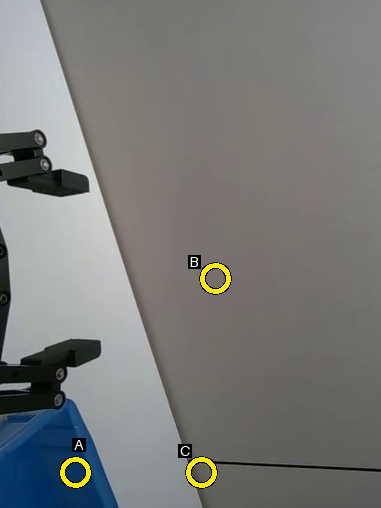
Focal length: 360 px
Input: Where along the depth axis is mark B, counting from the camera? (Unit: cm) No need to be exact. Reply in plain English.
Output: The camera is 50 cm from mark B.
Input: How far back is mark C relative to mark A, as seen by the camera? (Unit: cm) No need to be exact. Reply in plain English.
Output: Around 23 cm deeper.
